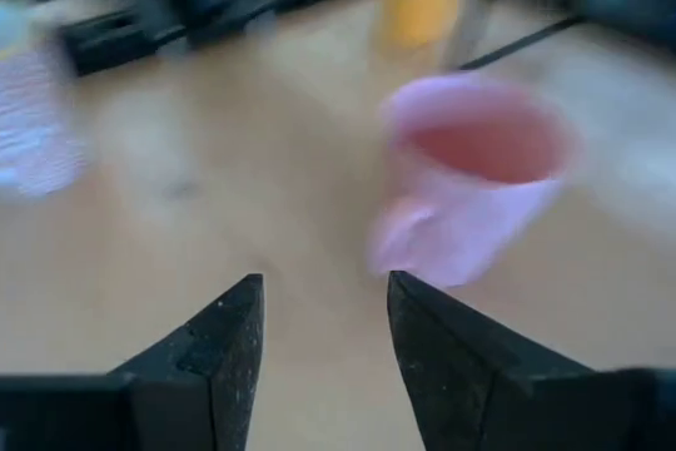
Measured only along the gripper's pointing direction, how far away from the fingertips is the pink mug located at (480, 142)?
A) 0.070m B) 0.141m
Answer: B
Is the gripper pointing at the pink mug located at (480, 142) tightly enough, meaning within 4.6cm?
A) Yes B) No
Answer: B
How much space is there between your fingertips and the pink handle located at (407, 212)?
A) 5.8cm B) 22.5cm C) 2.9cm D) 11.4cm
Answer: D
